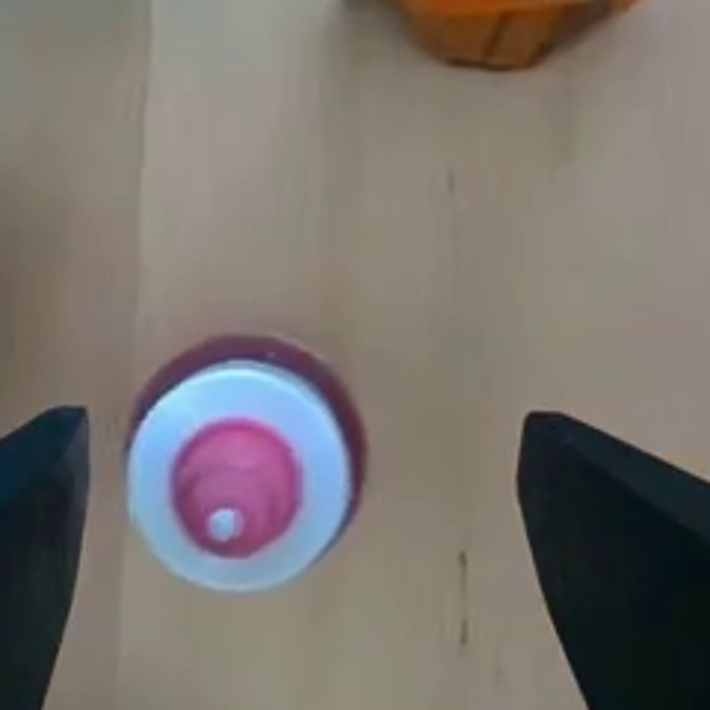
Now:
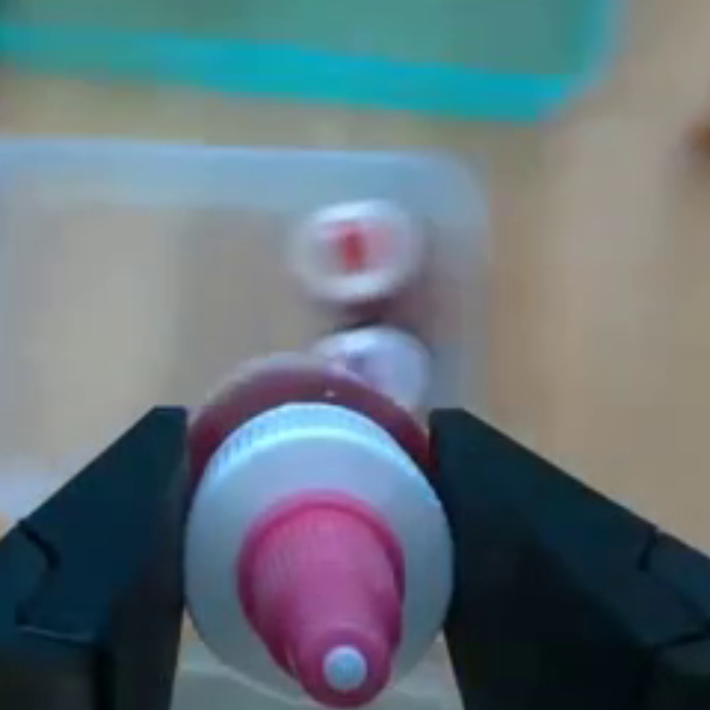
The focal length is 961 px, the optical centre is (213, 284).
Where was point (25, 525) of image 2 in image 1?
on the gripper
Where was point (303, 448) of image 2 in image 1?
moved
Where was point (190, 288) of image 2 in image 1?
out of view
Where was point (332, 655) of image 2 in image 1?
moved
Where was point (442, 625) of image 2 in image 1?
on the gripper
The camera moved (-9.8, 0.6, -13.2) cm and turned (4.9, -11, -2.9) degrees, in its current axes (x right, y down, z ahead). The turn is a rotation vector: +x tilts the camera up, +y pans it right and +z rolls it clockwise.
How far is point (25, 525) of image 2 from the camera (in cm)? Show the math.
Match in image 1: it moves with the camera, so can't triangulate
Depth by eye ≈ 7.5 cm
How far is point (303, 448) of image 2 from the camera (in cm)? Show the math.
Match in image 1: it moved, so can't triangulate
Depth by eye ≈ 9.2 cm
